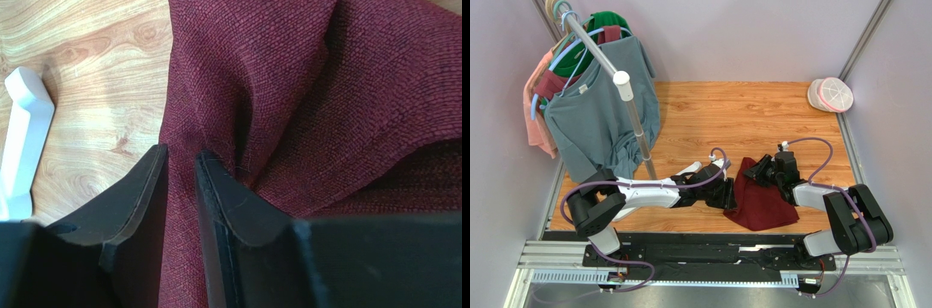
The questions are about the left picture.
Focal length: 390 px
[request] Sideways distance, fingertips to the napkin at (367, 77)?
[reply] 51 mm to the right
